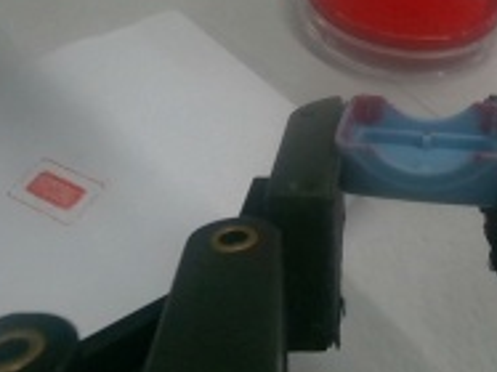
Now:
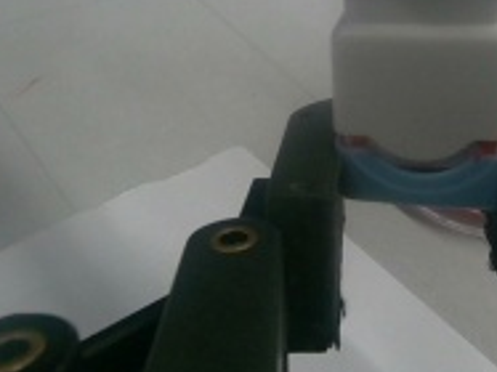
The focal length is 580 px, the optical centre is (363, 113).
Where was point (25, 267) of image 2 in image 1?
out of view
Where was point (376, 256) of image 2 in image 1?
[292, 97]
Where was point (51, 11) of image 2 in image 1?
out of view
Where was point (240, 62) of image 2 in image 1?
out of view
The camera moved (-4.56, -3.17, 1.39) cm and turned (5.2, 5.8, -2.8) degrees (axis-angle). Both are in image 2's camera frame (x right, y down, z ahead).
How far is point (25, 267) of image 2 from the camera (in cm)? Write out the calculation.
Same point in image 1: out of view, so can't triangulate
Depth ≈ 14.1 cm
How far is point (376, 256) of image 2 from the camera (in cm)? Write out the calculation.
Same point in image 1: (292, 97)
Lens distortion: small
With the camera's turn undone = (292, 97) rotated by (-5.2, -5.8, 2.8) degrees = (231, 145)
Disparity in x = 231 - 376 = -145 px
Pixels from centre = 231 - 363 = -132 px
Depth = (focal length * move right - pixels from centre * move ahead) / disparity = (580 * (-4.56) - (-132) * 1.39) / (-145) = (-2644.8 - (-183.48)) / (-145) = -2461.32 / (-145) = 17.0 cm
